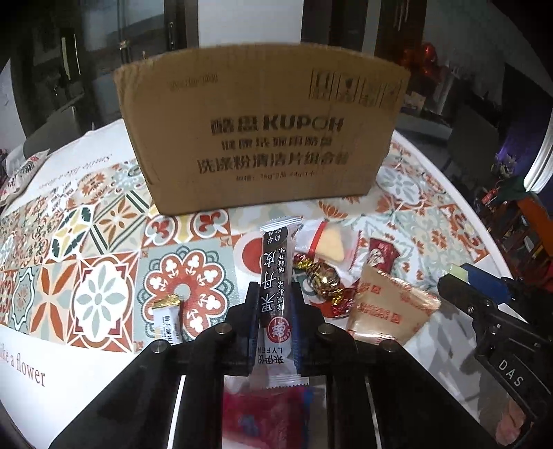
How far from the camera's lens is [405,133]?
1.921 metres

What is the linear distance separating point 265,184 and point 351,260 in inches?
4.00

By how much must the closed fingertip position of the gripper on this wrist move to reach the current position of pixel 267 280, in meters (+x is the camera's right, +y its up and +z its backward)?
(-0.004, 0.008, 0.008)

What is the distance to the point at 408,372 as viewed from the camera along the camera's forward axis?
5.1 cm

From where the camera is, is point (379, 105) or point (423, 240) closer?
point (379, 105)

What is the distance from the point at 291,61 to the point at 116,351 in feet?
0.810

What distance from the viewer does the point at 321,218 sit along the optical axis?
0.677 feet

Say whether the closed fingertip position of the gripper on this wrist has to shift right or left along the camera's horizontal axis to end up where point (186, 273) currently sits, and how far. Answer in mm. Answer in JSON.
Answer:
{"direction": "left", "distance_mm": 72}

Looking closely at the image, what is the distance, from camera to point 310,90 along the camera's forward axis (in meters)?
0.123

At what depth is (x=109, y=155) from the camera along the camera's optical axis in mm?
295

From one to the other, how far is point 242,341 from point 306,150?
5.90 inches

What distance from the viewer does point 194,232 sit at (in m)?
0.190

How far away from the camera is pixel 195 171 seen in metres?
0.162

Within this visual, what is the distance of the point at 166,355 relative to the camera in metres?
0.062

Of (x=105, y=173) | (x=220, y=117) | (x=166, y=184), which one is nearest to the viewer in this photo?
(x=220, y=117)

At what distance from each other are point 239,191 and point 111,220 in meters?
0.162

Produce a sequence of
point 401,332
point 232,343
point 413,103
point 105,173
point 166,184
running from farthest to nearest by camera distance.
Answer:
point 413,103 → point 105,173 → point 166,184 → point 401,332 → point 232,343

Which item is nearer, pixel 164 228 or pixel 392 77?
pixel 392 77

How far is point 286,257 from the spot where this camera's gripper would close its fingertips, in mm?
23

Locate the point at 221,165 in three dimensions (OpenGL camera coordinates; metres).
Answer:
(-0.043, 0.057, -0.163)

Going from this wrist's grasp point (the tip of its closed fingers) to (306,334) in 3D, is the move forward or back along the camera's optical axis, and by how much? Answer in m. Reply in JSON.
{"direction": "back", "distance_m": 0.051}

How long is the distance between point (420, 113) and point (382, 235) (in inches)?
103.78

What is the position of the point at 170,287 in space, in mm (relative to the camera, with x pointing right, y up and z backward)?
(-85, -43, -155)

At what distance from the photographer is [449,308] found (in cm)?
14.4

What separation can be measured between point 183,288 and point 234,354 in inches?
4.08

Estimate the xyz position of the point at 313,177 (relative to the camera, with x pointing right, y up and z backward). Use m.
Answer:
(0.037, 0.054, -0.193)

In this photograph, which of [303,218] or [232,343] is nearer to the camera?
[232,343]
